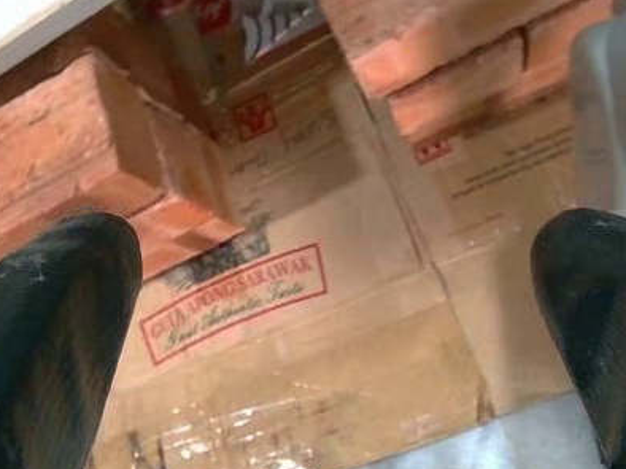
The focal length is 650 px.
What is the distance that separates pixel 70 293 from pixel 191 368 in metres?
0.49

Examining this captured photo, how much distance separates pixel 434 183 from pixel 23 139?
29.9 cm

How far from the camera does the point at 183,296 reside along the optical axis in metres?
0.56

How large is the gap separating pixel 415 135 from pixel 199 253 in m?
0.22

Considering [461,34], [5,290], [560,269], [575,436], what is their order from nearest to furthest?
[5,290]
[560,269]
[461,34]
[575,436]

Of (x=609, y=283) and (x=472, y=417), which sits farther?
(x=472, y=417)

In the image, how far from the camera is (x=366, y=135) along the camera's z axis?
0.53 meters

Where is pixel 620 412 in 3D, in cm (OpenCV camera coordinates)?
(3.7, 2.2, 8.0)

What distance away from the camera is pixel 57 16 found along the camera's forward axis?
14.88 inches

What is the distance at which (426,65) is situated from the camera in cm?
37.5

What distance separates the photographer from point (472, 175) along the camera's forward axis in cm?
49.5

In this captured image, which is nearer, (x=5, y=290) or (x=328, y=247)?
(x=5, y=290)

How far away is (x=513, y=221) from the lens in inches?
18.88

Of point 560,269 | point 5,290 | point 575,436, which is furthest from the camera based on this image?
point 575,436

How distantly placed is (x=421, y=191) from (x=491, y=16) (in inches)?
7.03

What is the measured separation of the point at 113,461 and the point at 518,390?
34.2cm

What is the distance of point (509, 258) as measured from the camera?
0.48 m

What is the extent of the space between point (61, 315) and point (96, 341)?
1.2 cm

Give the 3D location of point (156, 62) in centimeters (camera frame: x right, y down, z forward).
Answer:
(-13.1, -14.3, 52.9)

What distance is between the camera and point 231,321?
1.780ft

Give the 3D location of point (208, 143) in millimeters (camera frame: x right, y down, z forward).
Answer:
(-90, -78, 553)

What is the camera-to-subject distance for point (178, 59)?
1.930 feet

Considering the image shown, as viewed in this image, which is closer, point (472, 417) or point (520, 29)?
point (520, 29)
